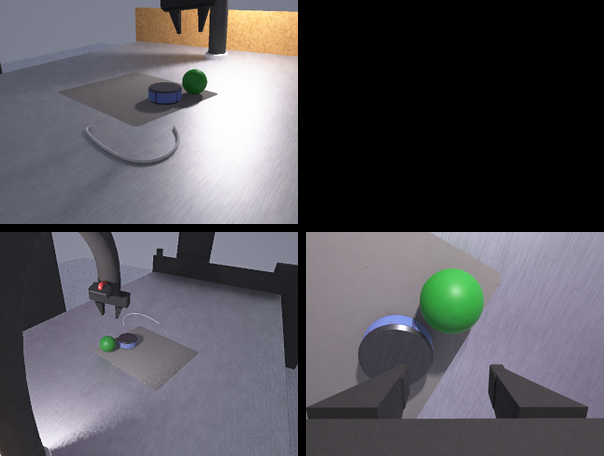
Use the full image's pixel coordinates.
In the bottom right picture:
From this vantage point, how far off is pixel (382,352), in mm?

I'd say 273 millimeters.

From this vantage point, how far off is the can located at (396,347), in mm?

I'd say 272 millimeters.

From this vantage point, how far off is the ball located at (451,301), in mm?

I'd say 223 millimeters.

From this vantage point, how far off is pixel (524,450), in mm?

I'd say 65 millimeters.

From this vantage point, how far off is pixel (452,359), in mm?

I'd say 331 millimeters.

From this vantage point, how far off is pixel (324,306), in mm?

I'd say 275 millimeters.

